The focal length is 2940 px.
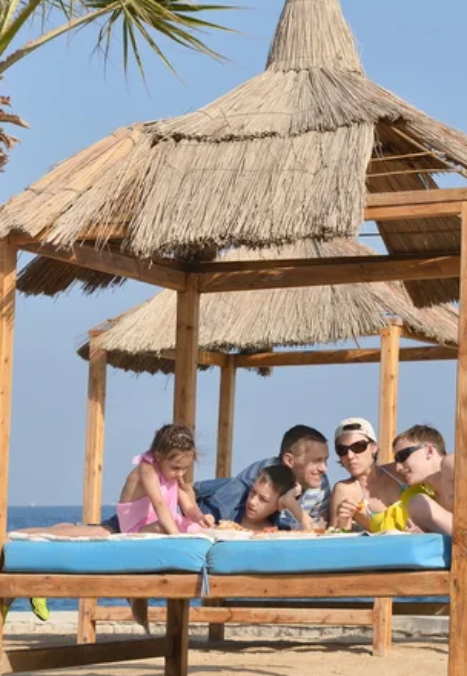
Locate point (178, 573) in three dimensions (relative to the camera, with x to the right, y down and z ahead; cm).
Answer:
(-25, 108, 1341)

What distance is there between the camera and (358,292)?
2398 cm

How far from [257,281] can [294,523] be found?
1.72 m

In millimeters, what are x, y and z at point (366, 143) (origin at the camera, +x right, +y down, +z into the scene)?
(618, -904, 13683)

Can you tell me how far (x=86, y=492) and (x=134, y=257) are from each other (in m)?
7.54

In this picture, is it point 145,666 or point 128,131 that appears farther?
point 145,666

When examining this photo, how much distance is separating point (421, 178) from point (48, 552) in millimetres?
3297

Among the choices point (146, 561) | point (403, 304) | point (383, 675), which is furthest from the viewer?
point (403, 304)

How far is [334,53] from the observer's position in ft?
54.2

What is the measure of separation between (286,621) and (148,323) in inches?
240

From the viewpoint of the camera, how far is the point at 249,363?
88.6 feet

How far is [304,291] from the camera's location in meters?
25.1

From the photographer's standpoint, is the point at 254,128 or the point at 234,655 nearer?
the point at 254,128

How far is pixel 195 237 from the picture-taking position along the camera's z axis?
45.0ft

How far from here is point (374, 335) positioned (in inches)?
918

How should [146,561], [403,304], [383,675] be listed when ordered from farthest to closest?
1. [403,304]
2. [383,675]
3. [146,561]

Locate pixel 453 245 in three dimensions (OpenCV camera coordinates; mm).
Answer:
(1213, -512, 16184)

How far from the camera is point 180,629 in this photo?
16.4m

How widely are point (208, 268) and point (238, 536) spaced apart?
337 centimetres

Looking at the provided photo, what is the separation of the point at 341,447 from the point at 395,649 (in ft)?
20.4

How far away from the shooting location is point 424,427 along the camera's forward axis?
15654mm

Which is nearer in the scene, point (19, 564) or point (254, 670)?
point (19, 564)

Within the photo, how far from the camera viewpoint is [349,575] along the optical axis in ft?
42.5
